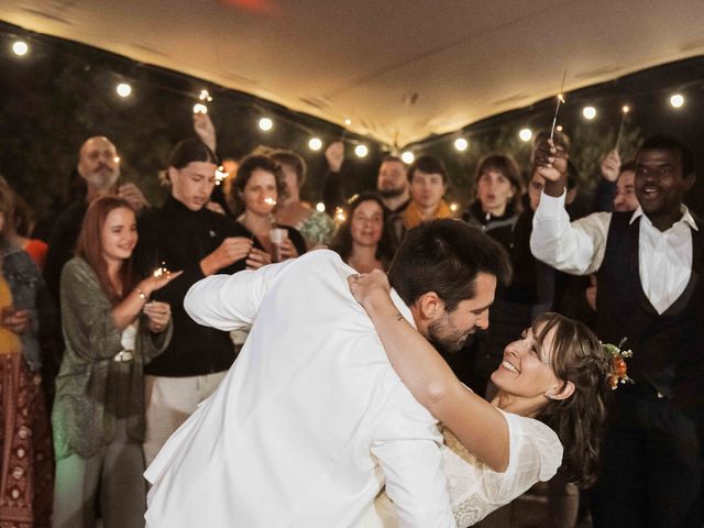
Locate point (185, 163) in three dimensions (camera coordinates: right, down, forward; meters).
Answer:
(-0.69, -0.42, 3.97)

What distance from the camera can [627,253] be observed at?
3.36 metres

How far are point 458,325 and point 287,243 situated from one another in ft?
7.25

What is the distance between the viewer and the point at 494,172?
4363 mm

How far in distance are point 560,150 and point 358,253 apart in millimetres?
1149

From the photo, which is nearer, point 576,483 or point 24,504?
point 576,483

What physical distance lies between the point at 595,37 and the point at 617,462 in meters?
1.85

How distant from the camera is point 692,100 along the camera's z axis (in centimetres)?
393

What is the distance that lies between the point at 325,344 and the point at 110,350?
2.00 metres

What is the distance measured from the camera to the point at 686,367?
10.8ft

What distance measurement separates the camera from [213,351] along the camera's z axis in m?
3.79

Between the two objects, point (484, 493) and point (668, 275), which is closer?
point (484, 493)

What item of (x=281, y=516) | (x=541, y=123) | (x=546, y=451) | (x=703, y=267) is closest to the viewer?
(x=281, y=516)

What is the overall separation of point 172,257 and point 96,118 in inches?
37.6

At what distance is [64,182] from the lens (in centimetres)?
428

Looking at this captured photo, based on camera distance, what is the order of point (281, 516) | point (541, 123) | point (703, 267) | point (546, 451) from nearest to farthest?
point (281, 516), point (546, 451), point (703, 267), point (541, 123)

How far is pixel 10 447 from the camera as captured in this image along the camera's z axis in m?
3.52

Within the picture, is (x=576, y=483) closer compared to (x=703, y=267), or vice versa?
(x=576, y=483)

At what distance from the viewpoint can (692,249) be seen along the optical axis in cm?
338

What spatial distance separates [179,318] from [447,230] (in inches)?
80.2

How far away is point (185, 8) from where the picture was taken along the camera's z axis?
443 centimetres

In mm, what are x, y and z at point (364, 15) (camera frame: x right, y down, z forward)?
(59, -1158, 4469)

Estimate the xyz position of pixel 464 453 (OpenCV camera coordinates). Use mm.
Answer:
(254, 427, 2154)
